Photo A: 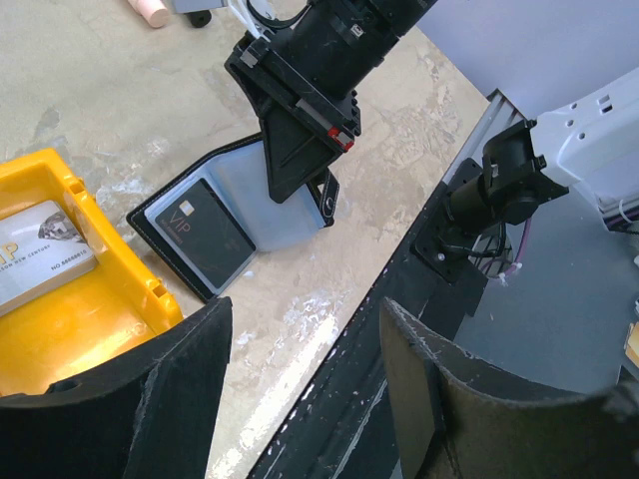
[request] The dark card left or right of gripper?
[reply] Left
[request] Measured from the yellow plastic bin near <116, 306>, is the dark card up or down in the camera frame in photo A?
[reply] Up
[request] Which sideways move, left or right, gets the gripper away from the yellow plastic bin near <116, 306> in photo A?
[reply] Right
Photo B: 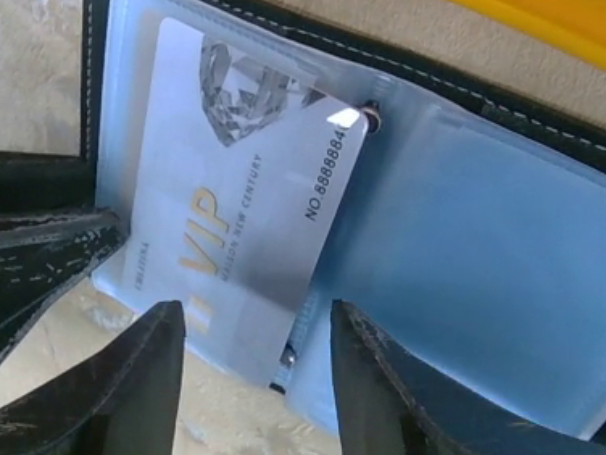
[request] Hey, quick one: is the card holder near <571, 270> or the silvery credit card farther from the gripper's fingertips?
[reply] The card holder
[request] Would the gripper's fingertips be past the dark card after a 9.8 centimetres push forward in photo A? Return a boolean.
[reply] False
